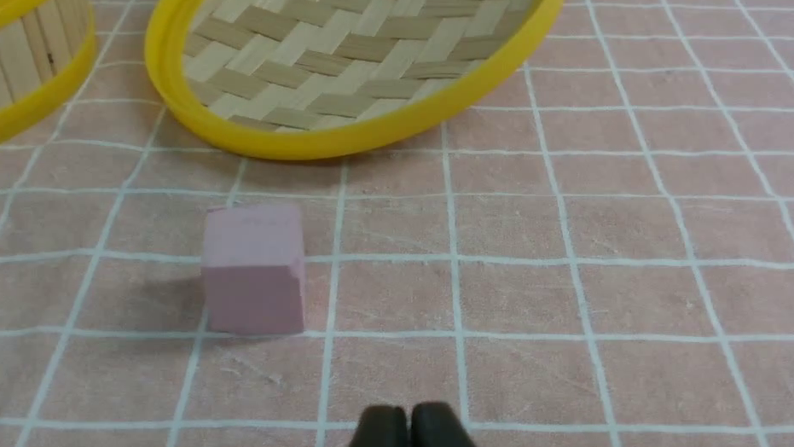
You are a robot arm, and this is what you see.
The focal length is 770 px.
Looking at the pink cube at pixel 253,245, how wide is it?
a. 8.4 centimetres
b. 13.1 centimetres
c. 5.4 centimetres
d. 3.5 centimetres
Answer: d
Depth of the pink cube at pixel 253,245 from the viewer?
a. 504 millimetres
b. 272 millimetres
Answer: b
